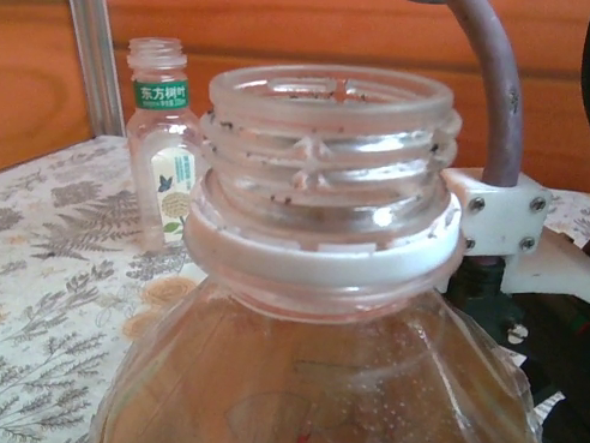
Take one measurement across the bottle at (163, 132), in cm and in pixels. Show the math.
Real size ≈ 15.4 cm
Endpoints: (151, 39), (179, 242)
Apparent size = √((179 − 151)² + (242 − 39)²) = 205 px
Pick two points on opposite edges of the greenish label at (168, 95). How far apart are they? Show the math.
Real size ≈ 3.7 cm
Endpoints: (136, 96), (189, 95)
Apparent size = √((189 − 136)² + (96 − 95)²) = 53 px
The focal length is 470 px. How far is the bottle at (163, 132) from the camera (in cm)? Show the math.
Depth = focal length × real size ÷ apparent size = 470 × 15.4 ÷ 205 = 35.3 cm
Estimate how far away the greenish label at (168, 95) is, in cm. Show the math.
Depth = focal length × real size ÷ apparent size = 470 × 3.7 ÷ 53 = 32.8 cm
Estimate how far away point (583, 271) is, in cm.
12.6
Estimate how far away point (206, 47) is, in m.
0.650
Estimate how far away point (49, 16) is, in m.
0.626
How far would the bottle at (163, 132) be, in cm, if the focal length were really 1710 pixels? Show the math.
Depth = focal length × real size ÷ apparent size = 1710 × 15.4 ÷ 205 = 128.5 cm
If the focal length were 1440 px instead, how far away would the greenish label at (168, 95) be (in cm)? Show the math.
Depth = focal length × real size ÷ apparent size = 1440 × 3.7 ÷ 53 = 100.5 cm
